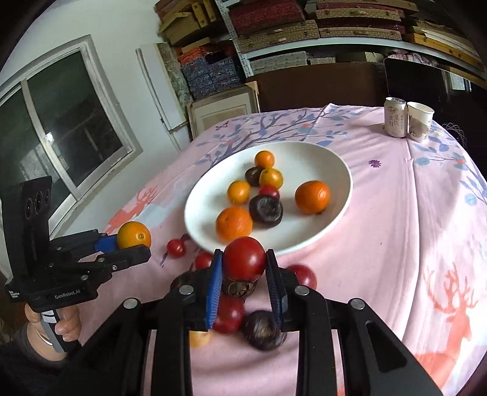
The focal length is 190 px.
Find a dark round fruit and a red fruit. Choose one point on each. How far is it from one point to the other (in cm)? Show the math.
Dark round fruit: at (262, 334), depth ≈ 13.6 cm
Red fruit: at (244, 256), depth ≈ 11.0 cm
Offset in the image plane ≈ 8.4 cm
Depth offset = 13.6 - 11.0 = 2.6 cm
Straight-line distance = √(offset in the image plane² + depth offset²) = √(8.4² + 2.6²) = 8.8 cm
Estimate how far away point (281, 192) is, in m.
0.291
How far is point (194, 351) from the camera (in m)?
0.151
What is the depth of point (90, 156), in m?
0.955
